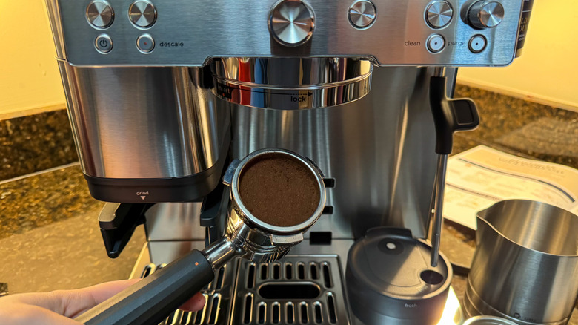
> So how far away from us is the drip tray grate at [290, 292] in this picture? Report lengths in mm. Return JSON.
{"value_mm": 498}
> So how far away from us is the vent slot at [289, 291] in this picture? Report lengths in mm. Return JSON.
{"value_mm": 498}
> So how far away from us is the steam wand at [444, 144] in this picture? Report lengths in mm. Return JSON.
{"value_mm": 452}
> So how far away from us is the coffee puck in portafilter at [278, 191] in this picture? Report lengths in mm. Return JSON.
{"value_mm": 400}
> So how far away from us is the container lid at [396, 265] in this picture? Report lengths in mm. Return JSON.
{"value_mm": 477}
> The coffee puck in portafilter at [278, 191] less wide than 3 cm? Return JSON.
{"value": false}
